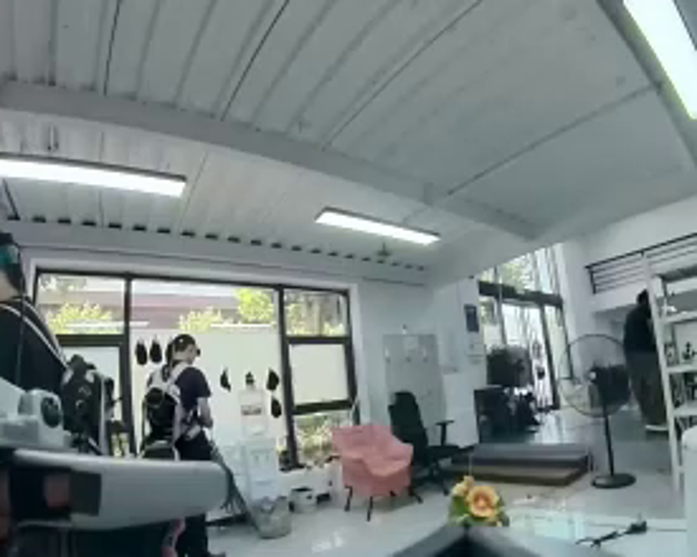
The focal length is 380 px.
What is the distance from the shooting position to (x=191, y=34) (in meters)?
1.866

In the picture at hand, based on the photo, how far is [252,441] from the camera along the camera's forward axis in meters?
3.518

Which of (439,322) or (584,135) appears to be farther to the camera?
(439,322)

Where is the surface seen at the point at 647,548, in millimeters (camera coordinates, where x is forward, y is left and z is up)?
(393, -459, -437)

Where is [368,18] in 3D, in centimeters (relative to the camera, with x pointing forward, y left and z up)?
(179.8, -3.0, 128.1)

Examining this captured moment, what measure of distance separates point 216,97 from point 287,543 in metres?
3.299

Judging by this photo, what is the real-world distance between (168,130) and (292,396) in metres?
3.246

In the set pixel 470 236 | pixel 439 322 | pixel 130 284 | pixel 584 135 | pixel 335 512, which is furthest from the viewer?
pixel 439 322

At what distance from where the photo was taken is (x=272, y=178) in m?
3.218

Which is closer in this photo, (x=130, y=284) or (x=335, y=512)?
(x=335, y=512)

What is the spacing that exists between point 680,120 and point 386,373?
3912 mm

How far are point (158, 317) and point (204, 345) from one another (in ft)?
1.849

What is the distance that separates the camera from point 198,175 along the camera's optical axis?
311.3 centimetres

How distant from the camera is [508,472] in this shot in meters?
3.425

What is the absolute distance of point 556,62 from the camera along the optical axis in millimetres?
1892

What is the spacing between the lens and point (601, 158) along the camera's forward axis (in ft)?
8.934

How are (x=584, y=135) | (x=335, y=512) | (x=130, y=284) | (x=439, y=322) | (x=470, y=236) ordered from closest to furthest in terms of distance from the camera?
(x=584, y=135) < (x=335, y=512) < (x=130, y=284) < (x=470, y=236) < (x=439, y=322)

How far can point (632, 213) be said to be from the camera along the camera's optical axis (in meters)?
3.081

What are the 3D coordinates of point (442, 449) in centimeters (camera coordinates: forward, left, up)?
(405.6, -100.7, -197.5)

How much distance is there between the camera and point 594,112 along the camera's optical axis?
2.228 m

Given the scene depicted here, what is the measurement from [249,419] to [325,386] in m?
1.372

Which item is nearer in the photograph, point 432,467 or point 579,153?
point 579,153

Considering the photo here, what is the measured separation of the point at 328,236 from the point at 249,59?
2.465 m
